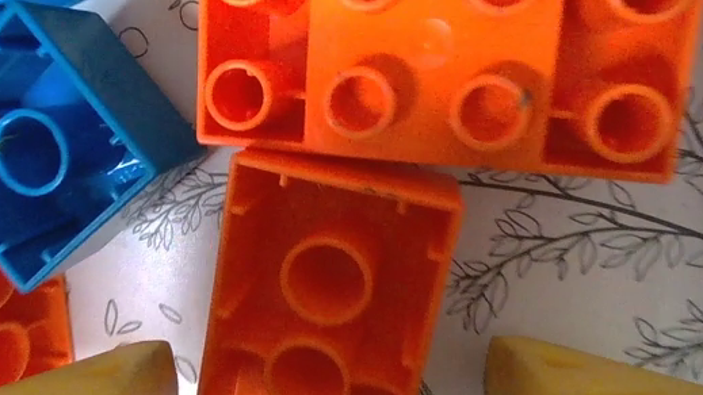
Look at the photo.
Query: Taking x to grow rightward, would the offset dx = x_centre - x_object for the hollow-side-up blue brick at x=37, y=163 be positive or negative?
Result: Positive.
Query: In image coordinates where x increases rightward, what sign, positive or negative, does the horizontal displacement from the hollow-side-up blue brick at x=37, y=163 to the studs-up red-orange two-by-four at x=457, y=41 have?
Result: Positive.
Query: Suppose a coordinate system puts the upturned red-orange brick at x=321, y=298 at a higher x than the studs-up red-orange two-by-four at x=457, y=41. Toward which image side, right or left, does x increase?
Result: Left.
